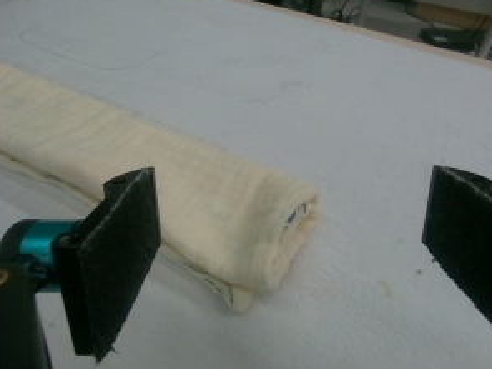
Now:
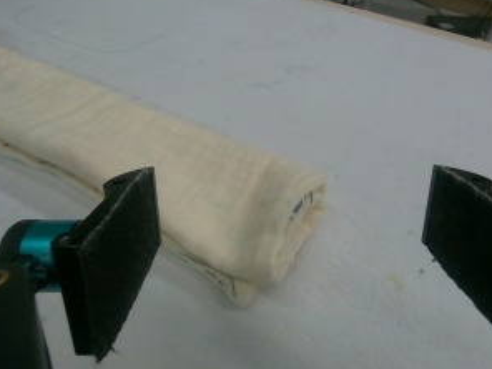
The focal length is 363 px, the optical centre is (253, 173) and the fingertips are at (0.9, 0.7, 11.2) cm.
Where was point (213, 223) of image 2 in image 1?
[211, 232]
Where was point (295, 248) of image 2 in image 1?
[289, 256]
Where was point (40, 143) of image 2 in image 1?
[47, 158]
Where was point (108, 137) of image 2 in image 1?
[112, 151]
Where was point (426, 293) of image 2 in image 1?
[415, 298]
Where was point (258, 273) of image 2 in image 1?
[254, 280]
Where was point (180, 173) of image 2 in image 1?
[180, 186]
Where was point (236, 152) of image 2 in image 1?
[234, 165]
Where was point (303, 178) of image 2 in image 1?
[297, 190]
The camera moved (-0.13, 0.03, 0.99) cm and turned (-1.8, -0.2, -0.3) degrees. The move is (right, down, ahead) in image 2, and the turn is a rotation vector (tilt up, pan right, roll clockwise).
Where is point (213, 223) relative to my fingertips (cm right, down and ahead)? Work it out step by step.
Same point in image 1: (211, 232)
Lens distortion: small
Corrected for the turn = (211, 232) rotated by (1.8, 0.2, 0.3) degrees = (212, 220)
Shift in y = 220 - 223 = -3 px, too small to triangulate
Depth by eye ~ 17.2 cm
Right of the camera = (x - centre x) * depth / focal length = (213 - 253) * 17.2 / 363 = -1.9 cm
Down from the camera = (y - centre y) * depth / focal length = (223 - 173) * 17.2 / 363 = 2.4 cm
From the fingertips = (right, down, depth) - fingertips = (-1.9, 2.4, 17.2) - (0.9, 0.7, 11.2) = (-2.8, 1.7, 6.0) cm
Would closing now pinch that exact spot? no
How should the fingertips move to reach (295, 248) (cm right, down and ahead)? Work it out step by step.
Same point in image 1: (289, 256)
Lens distortion: small
Corrected for the turn = (289, 256) rotated by (1.8, 0.2, 0.3) degrees = (290, 244)
Shift in x = 290 - 295 = -5 px, too small to triangulate
Depth by eye ~ 16.0 cm
Right of the camera = (x - centre x) * depth / focal length = (295 - 253) * 16.0 / 363 = 1.9 cm
Down from the camera = (y - centre y) * depth / focal length = (248 - 173) * 16.0 / 363 = 3.3 cm
From the fingertips = (right, down, depth) - fingertips = (1.9, 3.3, 16.0) - (0.9, 0.7, 11.2) = (1.0, 2.6, 4.8) cm
Would closing now pinch that exact spot? no
